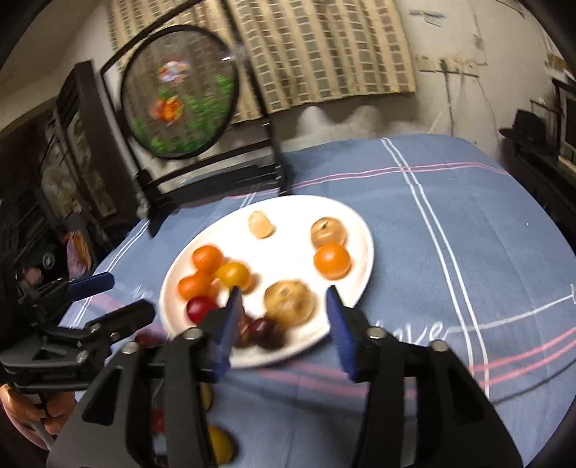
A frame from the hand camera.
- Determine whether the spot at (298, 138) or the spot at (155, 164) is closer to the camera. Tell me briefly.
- Should be the spot at (298, 138).
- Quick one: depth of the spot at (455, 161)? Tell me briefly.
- That's 30.3 cm.
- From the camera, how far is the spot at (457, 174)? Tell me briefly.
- I'd say 27.6 cm.
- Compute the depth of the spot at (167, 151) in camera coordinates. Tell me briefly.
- It's 41.5 cm away.
